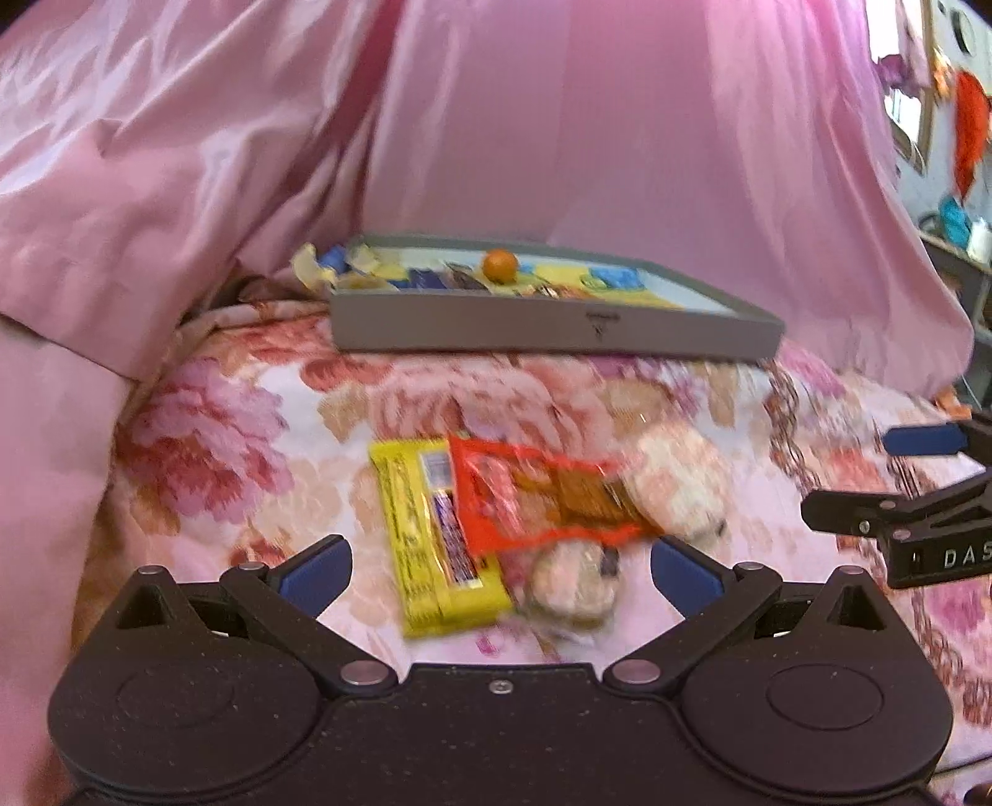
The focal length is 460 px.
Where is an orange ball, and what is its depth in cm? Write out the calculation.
Pixel: (499, 266)
Edge pixels: (481, 267), (519, 267)
Size in pixels = 519 - 481 = 38 px
Physical size ~ 3.5 cm
Distance = focal length * physical size / size in pixels = 460 * 3.5 / 38 = 42.4 cm
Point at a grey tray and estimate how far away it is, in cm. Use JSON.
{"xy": [546, 323], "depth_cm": 27.4}
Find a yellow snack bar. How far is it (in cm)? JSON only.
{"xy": [428, 532], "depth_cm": 22.0}
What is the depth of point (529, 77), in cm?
38.0
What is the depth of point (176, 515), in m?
0.202
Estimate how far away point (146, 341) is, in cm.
18.0
